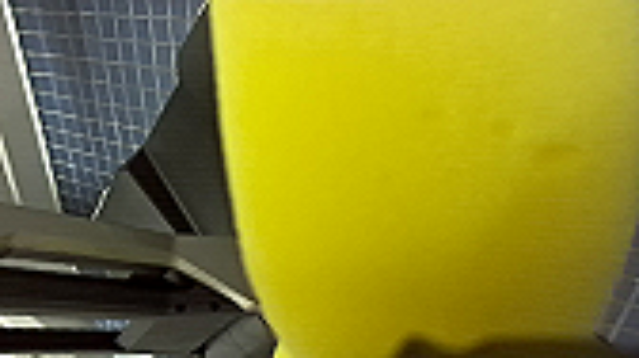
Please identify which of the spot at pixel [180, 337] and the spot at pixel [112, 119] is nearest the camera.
The spot at pixel [180, 337].

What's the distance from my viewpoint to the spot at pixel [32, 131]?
999 mm.

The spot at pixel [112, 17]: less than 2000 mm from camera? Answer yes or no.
Yes.

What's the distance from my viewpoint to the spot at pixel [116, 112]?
878 mm.

